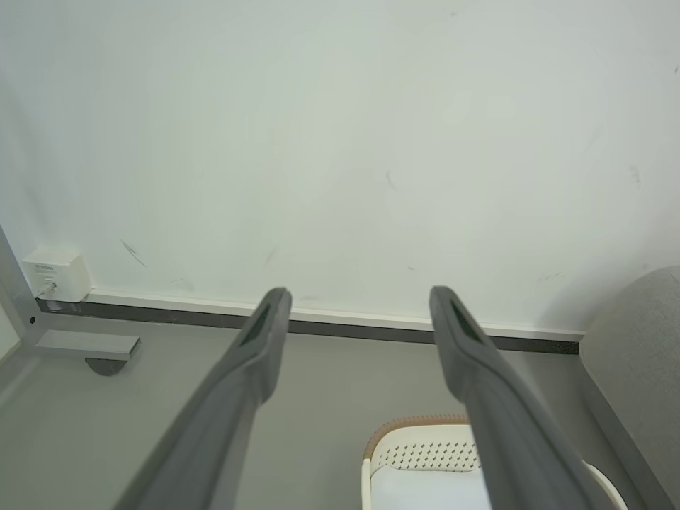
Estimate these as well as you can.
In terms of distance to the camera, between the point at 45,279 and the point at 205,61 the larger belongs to the point at 45,279.
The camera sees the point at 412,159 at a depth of 581 mm.
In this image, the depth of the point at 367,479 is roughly 369 mm.
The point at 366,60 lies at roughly 510 mm from the camera.
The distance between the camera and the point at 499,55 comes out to 501 mm.
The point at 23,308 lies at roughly 559 mm from the camera.
